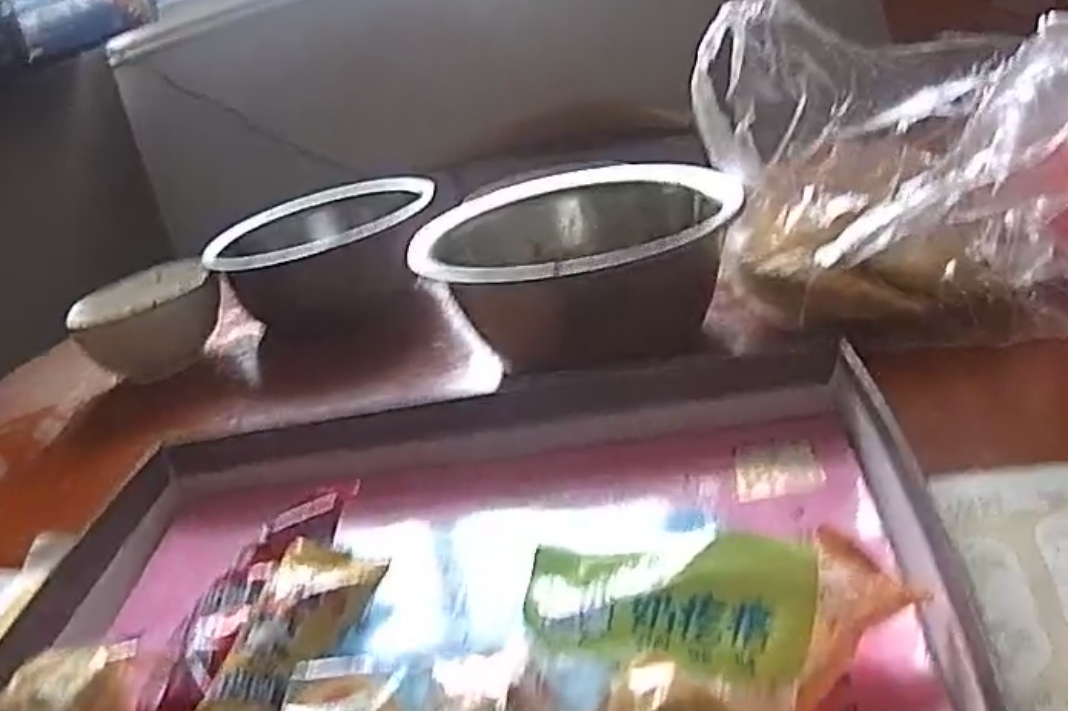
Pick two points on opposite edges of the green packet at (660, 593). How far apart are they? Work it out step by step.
Real size ≈ 7.6 cm
Edge pixels: (532, 569), (815, 622)
Apparent size = √((815 − 532)² + (622 − 569)²) = 288 px
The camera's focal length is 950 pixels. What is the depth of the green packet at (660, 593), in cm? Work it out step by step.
Depth = focal length × real size ÷ apparent size = 950 × 7.6 ÷ 288 = 25.1 cm
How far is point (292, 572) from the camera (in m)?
0.300
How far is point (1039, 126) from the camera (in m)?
0.283
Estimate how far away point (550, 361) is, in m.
0.453
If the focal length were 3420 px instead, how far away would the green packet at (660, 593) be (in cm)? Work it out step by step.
Depth = focal length × real size ÷ apparent size = 3420 × 7.6 ÷ 288 = 90.2 cm
